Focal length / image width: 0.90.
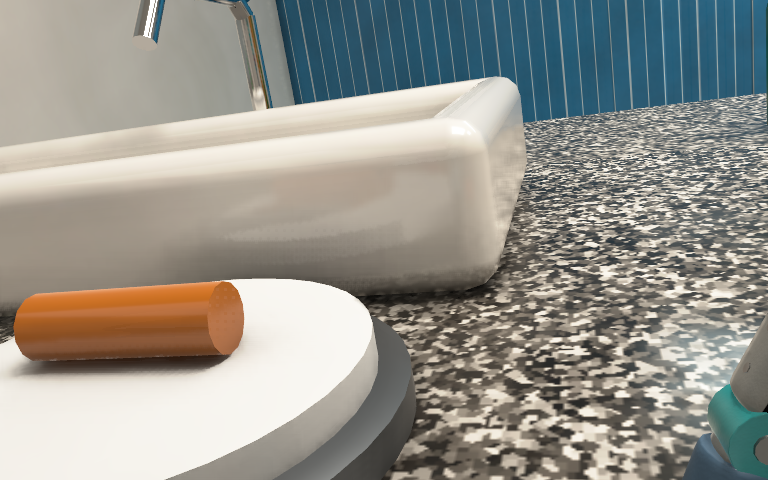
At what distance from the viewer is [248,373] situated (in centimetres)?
22.9

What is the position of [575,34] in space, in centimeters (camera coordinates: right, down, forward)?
(60.2, -64.6, 219.5)

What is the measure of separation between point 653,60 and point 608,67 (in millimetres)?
133

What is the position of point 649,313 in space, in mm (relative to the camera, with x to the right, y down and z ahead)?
(115, 32, 303)

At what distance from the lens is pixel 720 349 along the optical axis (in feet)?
0.863

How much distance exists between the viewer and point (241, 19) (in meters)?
0.738

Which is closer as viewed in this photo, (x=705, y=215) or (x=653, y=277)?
(x=653, y=277)

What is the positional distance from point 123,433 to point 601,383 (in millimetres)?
162

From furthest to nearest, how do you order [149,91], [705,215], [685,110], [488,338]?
[149,91] → [685,110] → [705,215] → [488,338]

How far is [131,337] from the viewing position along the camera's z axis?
0.242m

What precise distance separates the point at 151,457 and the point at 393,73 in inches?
89.53

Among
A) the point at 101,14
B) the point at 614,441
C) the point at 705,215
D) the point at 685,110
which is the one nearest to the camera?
the point at 614,441

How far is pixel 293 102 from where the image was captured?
2.480m

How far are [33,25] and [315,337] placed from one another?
130.9 centimetres

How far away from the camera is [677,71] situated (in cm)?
215.5

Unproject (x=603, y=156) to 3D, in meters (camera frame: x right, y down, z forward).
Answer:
(0.201, -0.077, 0.640)

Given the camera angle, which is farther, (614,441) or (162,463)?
(614,441)

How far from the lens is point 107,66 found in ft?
4.944

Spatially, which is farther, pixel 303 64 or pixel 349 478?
pixel 303 64

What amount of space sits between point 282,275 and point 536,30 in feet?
6.700

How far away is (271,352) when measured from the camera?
24.3cm

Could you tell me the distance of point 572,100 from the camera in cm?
225.6

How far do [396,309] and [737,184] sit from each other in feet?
0.909
